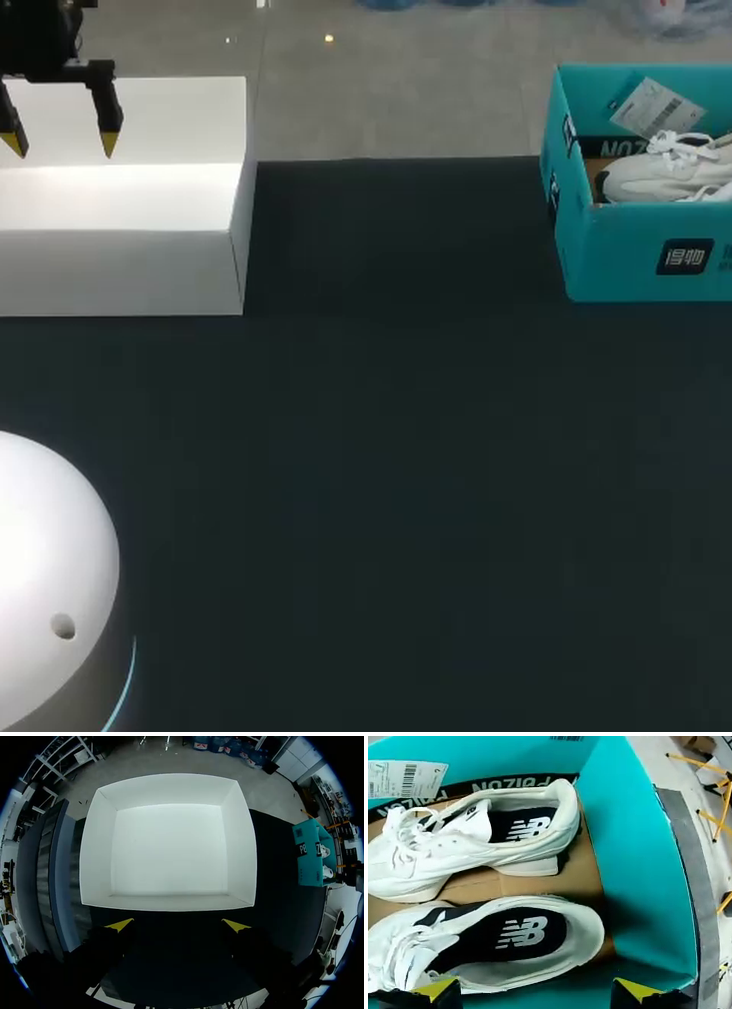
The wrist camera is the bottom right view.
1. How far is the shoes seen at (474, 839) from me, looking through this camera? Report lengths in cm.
17.0cm
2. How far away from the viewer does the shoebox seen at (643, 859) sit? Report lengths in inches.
7.8in
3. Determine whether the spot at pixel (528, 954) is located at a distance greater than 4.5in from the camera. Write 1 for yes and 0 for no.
1
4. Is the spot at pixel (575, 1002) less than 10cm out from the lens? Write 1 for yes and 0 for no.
0
